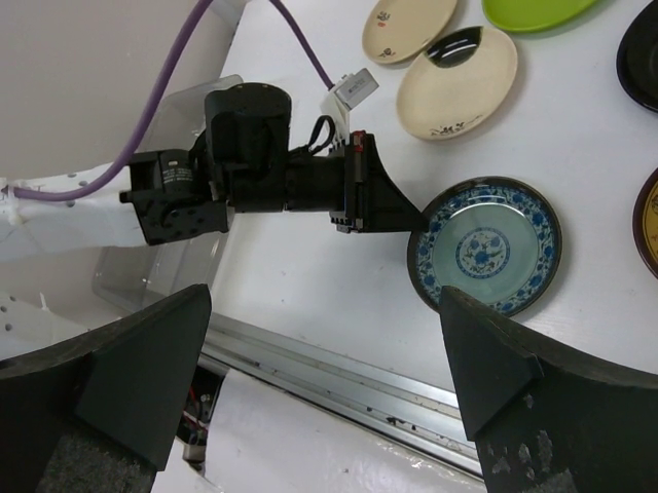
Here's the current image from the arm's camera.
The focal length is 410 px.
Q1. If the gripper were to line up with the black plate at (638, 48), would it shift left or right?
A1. Right.

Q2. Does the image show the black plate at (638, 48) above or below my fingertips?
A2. Above.

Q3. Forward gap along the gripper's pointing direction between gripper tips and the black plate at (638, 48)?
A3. Approx. 287 millimeters.

